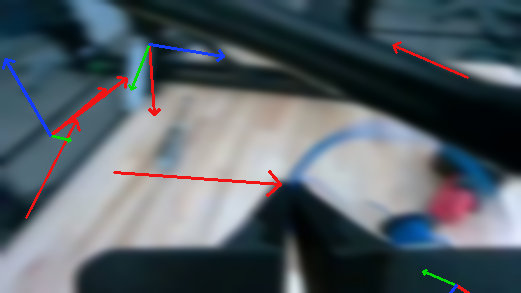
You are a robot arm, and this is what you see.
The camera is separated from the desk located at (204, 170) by 43.7 cm.
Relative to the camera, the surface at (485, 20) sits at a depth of 226.7 cm.
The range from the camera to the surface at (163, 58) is 60.3 cm.
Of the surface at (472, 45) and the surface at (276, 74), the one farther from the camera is the surface at (472, 45).
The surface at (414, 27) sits 231.8 cm from the camera.
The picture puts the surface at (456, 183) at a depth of 34.0 cm.
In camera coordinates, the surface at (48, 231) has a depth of 37.8 cm.
